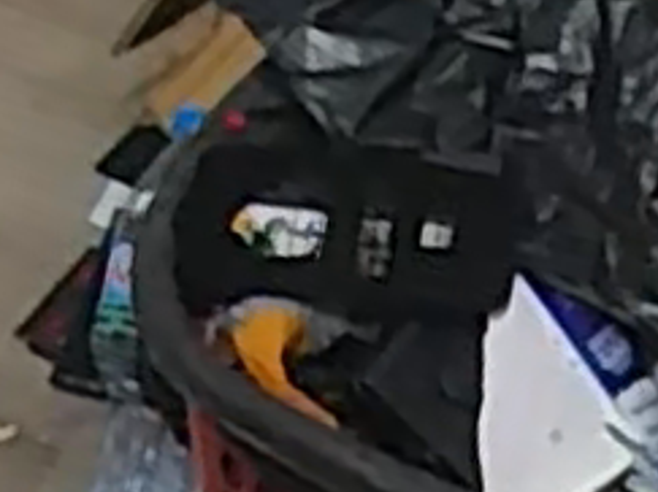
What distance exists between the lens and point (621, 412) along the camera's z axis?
2.817 feet

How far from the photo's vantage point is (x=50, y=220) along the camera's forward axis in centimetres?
135.3

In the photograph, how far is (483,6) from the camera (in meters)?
0.901

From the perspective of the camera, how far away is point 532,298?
33.08 inches

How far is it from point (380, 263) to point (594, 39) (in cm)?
14.6

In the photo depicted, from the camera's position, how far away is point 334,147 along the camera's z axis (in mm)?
877

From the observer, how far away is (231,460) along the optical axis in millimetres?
885

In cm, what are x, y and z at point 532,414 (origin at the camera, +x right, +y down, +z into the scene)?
(9.0, 7.5, 83.6)

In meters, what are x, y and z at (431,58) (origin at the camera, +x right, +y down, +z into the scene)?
(0.049, -0.089, 0.900)

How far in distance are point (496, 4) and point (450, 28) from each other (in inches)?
0.97

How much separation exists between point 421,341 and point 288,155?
11.0cm

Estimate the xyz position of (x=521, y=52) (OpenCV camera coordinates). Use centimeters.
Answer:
(9.0, -9.1, 89.1)

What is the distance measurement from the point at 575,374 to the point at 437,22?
0.183 meters

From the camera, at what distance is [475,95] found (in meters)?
0.893

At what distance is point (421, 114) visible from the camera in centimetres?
88.1

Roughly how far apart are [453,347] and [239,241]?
4.34 inches

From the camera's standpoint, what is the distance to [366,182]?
0.864 metres

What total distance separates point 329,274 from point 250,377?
0.066 meters
